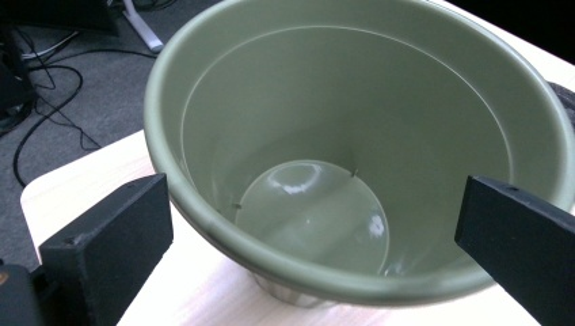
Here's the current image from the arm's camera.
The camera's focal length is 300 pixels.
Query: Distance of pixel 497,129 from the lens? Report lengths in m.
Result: 0.182 meters
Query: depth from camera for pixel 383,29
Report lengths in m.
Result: 0.211 meters
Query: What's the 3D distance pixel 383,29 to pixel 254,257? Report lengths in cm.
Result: 18.5 centimeters
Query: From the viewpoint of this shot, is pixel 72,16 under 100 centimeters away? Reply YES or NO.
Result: NO
